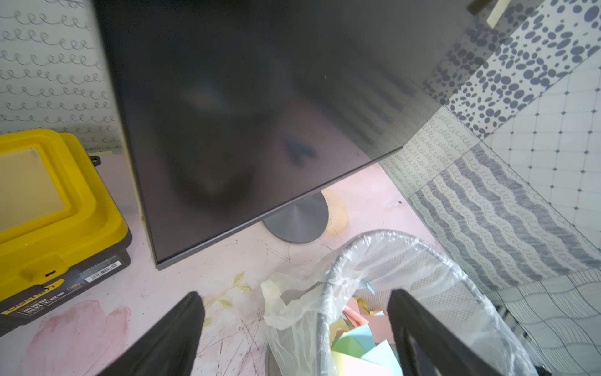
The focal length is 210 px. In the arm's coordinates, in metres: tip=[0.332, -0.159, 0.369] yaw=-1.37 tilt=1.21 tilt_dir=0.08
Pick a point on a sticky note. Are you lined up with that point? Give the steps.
Sticky note: pixel (353, 363)
Going straight down, the gripper lands at: (229, 359)
Offset right in the picture ≈ 0.117 m
Offset up in the picture ≈ -0.012 m
Picture right, in the arm's axes = (cos(yaw), sin(yaw)) = (cos(-1.37), sin(-1.37)) = (0.199, -0.980)
Picture up, in the arm's axes = (-sin(yaw), cos(yaw)) = (0.980, 0.199)
Move = offset right × picture right + offset up × picture up = 0.117 × (0.199, -0.980) + (-0.012) × (0.980, 0.199) = (0.012, -0.117) m
Target = tip + move = (0.332, -0.159) + (0.012, -0.117) = (0.344, -0.276) m
Distance to move = √(0.012² + (-0.117)²) = 0.118 m
Lined up (within 0.02 m)? 0.118 ≥ 0.02, so no
